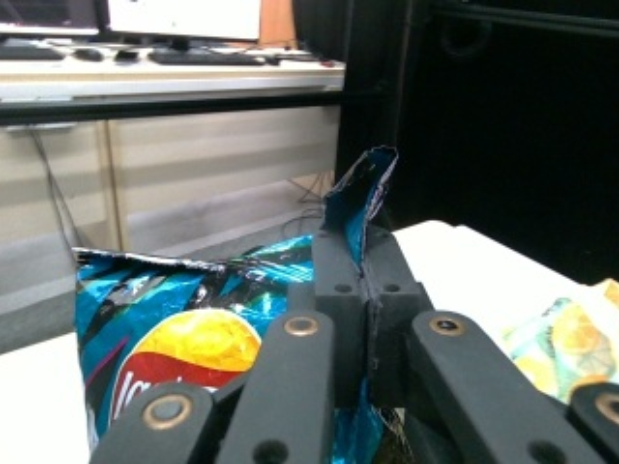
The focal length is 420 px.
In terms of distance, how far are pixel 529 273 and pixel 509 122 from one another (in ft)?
3.032

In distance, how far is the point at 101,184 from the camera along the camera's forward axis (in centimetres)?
140.7

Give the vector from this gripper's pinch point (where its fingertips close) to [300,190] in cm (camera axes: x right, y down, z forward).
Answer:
(-5.8, -23.9, 223.1)

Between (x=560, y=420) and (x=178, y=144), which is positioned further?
(x=178, y=144)

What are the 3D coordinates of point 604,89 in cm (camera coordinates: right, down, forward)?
(81.7, -39.4, 115.3)

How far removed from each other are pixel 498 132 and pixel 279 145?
90.5 cm

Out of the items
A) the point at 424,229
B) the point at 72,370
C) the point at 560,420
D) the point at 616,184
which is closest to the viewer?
the point at 560,420

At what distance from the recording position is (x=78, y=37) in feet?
4.980

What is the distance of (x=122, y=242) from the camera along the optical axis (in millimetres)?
1562

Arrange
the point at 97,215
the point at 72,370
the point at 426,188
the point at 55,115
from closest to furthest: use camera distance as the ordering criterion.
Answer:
the point at 72,370
the point at 55,115
the point at 97,215
the point at 426,188

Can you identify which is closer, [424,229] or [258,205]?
[424,229]

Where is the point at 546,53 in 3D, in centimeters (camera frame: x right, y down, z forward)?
(71.3, -53.9, 125.4)

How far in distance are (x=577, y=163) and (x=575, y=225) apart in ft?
0.619

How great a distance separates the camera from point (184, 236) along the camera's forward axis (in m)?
1.913

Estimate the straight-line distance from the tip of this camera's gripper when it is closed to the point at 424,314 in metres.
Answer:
0.039

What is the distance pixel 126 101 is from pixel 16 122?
231 mm

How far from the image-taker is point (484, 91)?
1434mm

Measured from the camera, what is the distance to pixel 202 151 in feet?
5.344

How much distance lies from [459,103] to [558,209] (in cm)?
50.7

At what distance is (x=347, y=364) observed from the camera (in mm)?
85

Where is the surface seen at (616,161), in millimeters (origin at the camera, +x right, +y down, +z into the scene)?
(857, -197, 1164)

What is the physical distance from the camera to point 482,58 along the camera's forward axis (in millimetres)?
1419

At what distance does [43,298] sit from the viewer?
148.8cm

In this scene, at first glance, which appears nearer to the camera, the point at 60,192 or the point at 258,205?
the point at 60,192

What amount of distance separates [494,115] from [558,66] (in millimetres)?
235

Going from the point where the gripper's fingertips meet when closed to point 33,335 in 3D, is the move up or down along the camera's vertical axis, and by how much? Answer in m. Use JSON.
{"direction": "down", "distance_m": 0.326}

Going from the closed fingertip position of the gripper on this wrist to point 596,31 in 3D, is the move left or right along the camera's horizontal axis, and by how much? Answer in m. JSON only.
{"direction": "right", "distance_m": 0.751}
